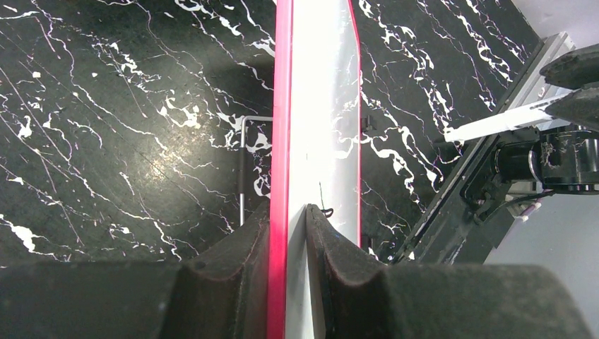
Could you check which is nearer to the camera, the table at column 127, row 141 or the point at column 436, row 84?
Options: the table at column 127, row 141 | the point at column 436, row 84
the table at column 127, row 141
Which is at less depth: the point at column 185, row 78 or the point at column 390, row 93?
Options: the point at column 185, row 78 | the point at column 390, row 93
the point at column 185, row 78
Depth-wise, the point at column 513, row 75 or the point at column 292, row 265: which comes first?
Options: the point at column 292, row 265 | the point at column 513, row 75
the point at column 292, row 265
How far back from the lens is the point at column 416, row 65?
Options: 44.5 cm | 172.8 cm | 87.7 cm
44.5 cm
